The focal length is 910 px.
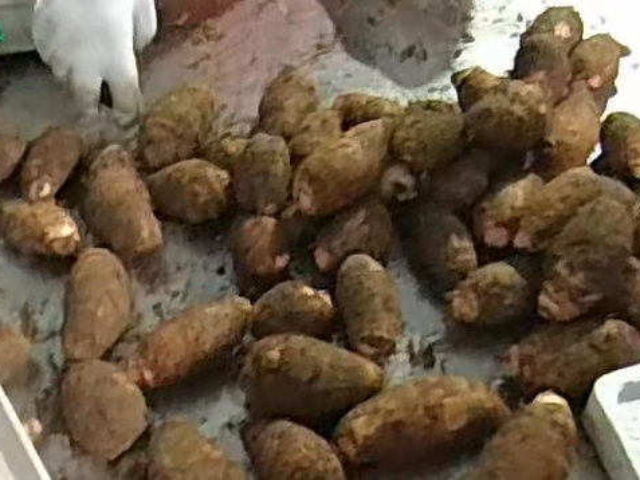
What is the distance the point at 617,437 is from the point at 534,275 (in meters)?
0.14

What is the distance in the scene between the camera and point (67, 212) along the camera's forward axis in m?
0.73

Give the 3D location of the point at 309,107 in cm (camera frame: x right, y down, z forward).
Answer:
(-0.9, -11.5, 79.3)

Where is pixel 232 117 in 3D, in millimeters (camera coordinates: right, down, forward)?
(-81, -114, 844)

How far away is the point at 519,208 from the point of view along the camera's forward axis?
699 mm

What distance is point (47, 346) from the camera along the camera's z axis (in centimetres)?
68.9

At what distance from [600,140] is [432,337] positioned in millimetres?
238

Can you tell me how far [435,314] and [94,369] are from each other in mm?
267

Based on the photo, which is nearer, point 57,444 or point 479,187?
point 57,444

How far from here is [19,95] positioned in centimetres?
86.2

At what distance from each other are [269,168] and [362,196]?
7.7 cm

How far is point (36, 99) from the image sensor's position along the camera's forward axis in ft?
2.82

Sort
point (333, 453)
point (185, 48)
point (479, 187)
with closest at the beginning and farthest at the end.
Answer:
point (333, 453) → point (479, 187) → point (185, 48)

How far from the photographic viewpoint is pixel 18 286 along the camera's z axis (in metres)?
0.73

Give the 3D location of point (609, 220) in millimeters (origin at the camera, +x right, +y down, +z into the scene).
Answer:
(208, -14, 657)

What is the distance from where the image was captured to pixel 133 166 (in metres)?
0.75

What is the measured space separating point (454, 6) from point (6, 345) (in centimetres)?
56.4

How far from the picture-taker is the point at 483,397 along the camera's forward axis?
0.62 m

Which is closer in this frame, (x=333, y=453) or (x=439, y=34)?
(x=333, y=453)

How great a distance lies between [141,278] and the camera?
73.1cm

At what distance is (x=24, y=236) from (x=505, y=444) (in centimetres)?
39.9

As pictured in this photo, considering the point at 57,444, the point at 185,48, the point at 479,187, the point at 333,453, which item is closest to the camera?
the point at 333,453

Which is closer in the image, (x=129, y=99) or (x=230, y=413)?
(x=230, y=413)
